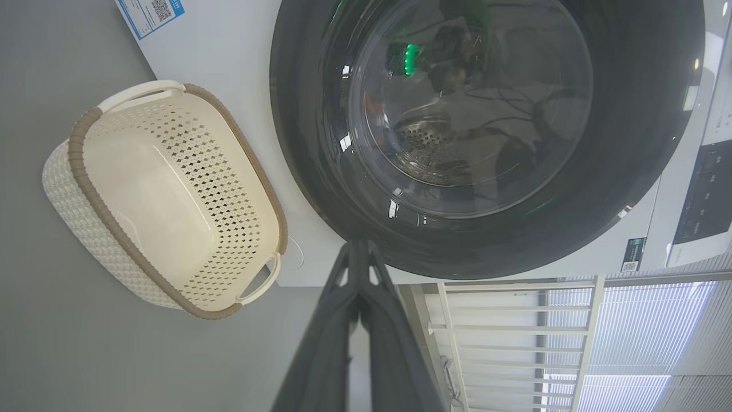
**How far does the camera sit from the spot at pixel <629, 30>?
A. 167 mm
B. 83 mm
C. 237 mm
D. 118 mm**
C.

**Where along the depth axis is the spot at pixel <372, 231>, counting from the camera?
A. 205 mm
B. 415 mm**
B.

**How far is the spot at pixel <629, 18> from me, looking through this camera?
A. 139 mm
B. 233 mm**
B.

